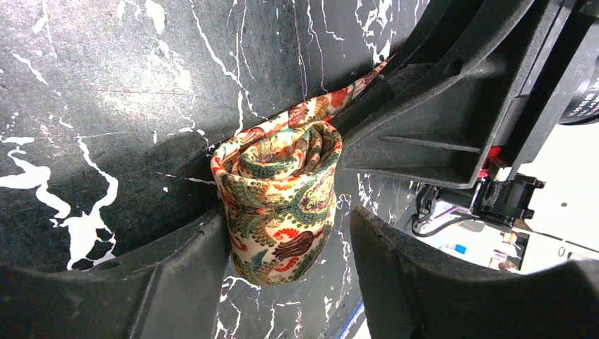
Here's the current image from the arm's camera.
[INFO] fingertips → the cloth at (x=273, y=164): 3.4 centimetres
